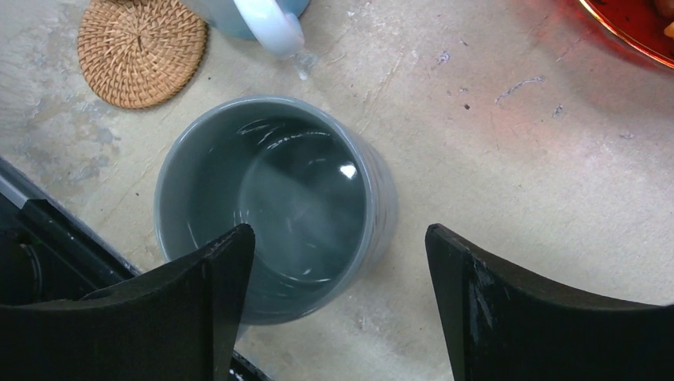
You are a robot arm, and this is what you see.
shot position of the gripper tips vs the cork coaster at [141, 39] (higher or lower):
lower
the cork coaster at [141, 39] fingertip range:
21cm
